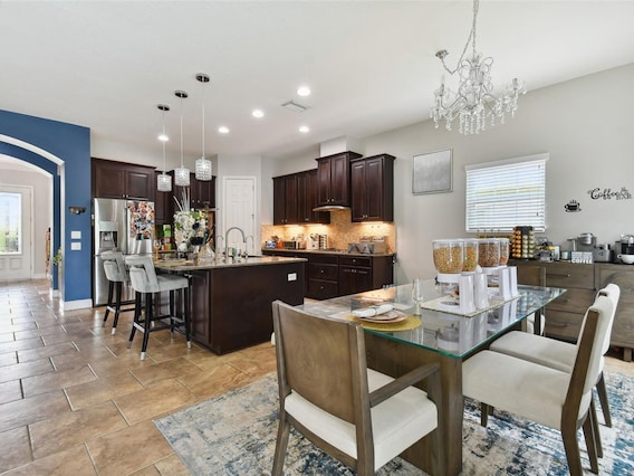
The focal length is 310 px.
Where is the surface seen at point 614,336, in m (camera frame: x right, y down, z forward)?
(2.86, 0.95, 3.01)

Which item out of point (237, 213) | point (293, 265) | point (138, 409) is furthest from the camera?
point (237, 213)

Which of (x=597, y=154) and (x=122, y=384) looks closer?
(x=122, y=384)

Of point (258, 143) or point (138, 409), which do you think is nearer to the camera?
point (138, 409)

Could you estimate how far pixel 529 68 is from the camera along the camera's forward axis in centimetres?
330

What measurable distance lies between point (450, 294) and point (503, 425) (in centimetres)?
85

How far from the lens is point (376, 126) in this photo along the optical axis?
5.06m

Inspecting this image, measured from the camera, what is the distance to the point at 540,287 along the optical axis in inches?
98.8

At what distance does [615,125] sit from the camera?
10.9 ft

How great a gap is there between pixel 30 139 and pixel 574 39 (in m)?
6.79

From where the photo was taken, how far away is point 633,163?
3.23 meters

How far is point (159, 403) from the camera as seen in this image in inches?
87.6

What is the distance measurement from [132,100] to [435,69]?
12.2 ft

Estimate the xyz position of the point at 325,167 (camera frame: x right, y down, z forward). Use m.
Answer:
(0.15, -1.34, 5.84)

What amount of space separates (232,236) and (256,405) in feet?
16.9

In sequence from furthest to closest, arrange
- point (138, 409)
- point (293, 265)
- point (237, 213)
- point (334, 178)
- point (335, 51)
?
point (237, 213), point (334, 178), point (293, 265), point (335, 51), point (138, 409)

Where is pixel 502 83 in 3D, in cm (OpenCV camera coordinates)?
(213, -177, 357)

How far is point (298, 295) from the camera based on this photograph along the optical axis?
3926mm

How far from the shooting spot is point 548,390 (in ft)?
4.57

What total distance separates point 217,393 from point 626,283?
3822mm

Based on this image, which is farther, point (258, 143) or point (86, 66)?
point (258, 143)

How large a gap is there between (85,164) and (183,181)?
2443mm

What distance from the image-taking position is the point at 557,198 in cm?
367
